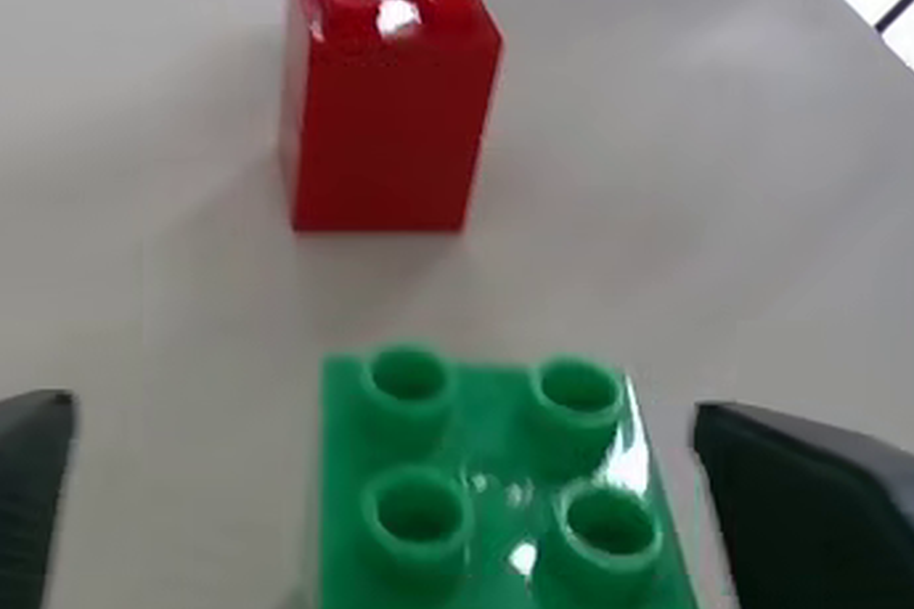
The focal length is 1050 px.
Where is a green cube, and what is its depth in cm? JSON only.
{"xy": [499, 578], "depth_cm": 8.8}
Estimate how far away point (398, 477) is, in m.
0.087
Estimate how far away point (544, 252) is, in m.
0.180
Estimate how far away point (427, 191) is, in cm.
17.9
